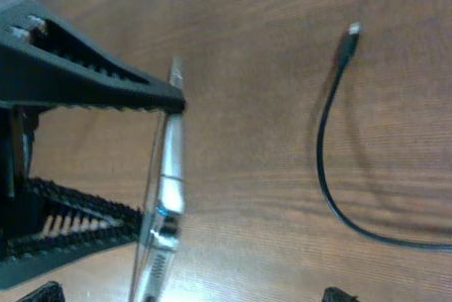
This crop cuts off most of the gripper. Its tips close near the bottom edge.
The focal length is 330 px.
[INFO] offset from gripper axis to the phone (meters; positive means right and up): (-0.009, +0.020)
